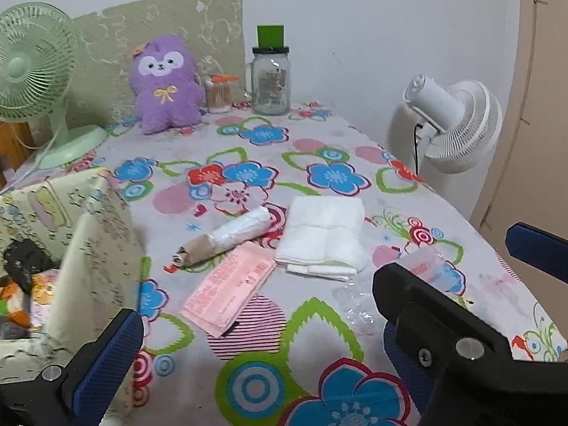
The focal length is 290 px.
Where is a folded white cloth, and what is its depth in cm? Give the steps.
Position in the image: (322, 236)
Edge pixels: (283, 233), (362, 240)
Size in the image = sqrt((362 - 283)^2 + (240 - 233)^2) = 79 px
Physical size ≈ 6.9 cm
Depth = focal length * physical size / size in the image = 290 * 6.9 / 79 = 25.3 cm
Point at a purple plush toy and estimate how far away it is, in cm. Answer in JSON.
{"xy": [164, 84], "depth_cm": 49.3}
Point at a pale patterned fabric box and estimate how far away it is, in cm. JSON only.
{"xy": [17, 272], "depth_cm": 17.9}
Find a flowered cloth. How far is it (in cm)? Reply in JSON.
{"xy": [259, 391], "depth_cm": 16.8}
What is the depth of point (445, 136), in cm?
64.8
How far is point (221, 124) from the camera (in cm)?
54.0
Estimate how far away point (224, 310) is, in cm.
21.1
